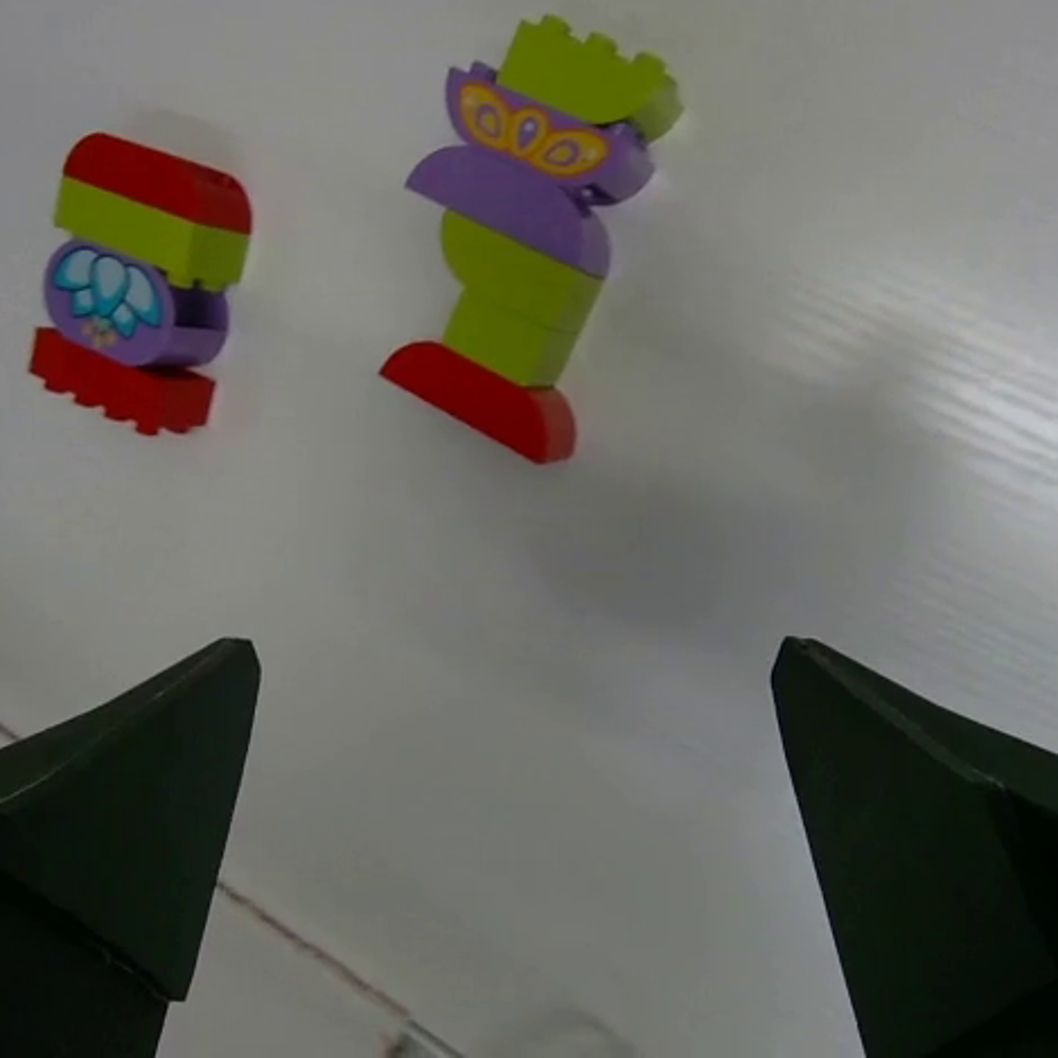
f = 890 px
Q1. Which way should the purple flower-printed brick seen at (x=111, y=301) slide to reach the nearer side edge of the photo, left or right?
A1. left

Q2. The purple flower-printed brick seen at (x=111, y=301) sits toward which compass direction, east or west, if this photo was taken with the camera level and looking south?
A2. east

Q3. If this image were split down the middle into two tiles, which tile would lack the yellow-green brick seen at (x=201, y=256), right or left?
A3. right

